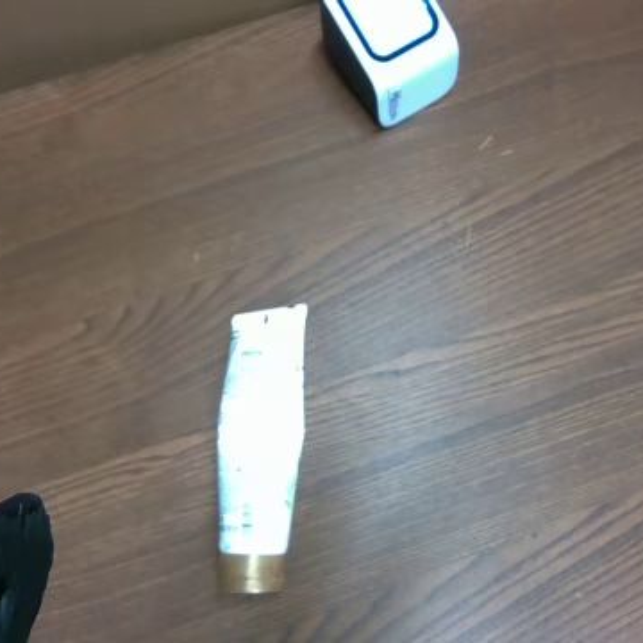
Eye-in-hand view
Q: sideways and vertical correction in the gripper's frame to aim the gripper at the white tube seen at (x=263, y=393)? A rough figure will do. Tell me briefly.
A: Shift 0.06 metres left and 0.17 metres down.
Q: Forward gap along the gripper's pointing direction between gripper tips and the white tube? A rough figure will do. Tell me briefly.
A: Estimated 0.31 metres.
